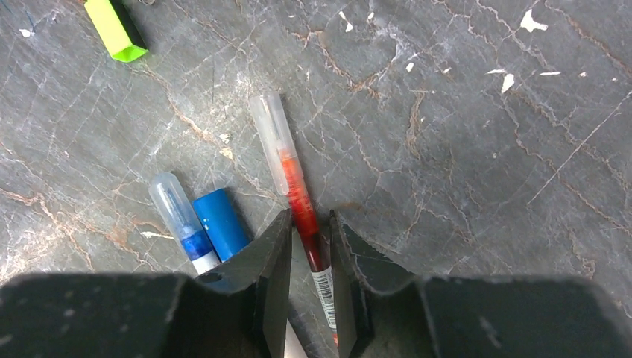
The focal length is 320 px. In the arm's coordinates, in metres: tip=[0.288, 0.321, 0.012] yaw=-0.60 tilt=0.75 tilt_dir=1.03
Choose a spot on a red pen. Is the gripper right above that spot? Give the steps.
Red pen: at (294, 190)
Going straight down, the gripper lands at: (310, 216)
Error right in the picture ≈ -0.007 m
Error up in the picture ≈ 0.012 m
Picture right, in the arm's axes = (cos(yaw), sin(yaw)) = (cos(-0.60), sin(-0.60)) = (0.825, -0.565)
Picture up, in the arm's axes = (-sin(yaw), cos(yaw)) = (0.565, 0.825)
Move = error right × picture right + error up × picture up = -0.007 × (0.825, -0.565) + 0.012 × (0.565, 0.825) = (0.001, 0.014) m
New position = tip + move = (0.288, 0.321) + (0.001, 0.014) = (0.289, 0.335) m
Distance to move = √(0.001² + 0.014²) = 0.014 m
Lined up (within 0.02 m)? 0.014 < 0.02, so yes
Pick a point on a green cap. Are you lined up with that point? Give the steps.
Green cap: at (115, 30)
Going straight down, the gripper lands at: (310, 216)
Error right in the picture ≈ -0.082 m
Error up in the picture ≈ 0.081 m
Picture right, in the arm's axes = (cos(yaw), sin(yaw)) = (cos(-0.60), sin(-0.60)) = (0.825, -0.565)
Picture up, in the arm's axes = (-sin(yaw), cos(yaw)) = (0.565, 0.825)
Move = error right × picture right + error up × picture up = -0.082 × (0.825, -0.565) + 0.081 × (0.565, 0.825) = (-0.022, 0.113) m
New position = tip + move = (0.288, 0.321) + (-0.022, 0.113) = (0.266, 0.434) m
Distance to move = √((-0.022)² + 0.113²) = 0.115 m
Lined up (within 0.02 m)? 0.115 ≥ 0.02, so no
